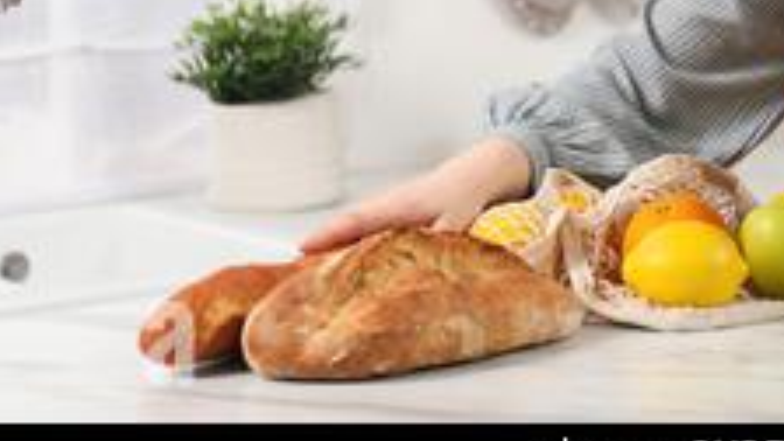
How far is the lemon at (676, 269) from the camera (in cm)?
181.4
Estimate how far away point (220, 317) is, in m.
1.673
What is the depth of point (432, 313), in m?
1.660
